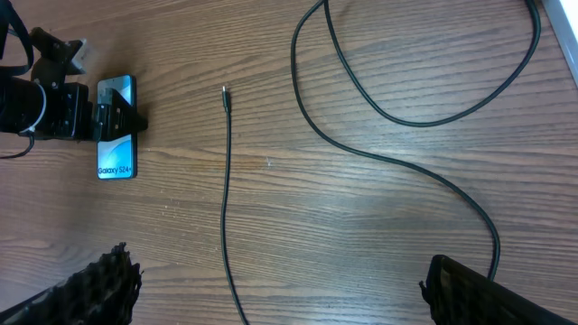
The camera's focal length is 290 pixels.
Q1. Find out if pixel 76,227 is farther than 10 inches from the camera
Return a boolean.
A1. true

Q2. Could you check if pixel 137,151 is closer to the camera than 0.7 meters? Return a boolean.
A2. true

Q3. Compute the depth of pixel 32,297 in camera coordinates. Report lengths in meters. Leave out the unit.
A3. 0.514

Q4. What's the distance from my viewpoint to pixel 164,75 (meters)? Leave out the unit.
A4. 0.426

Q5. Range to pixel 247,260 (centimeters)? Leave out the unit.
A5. 37.0

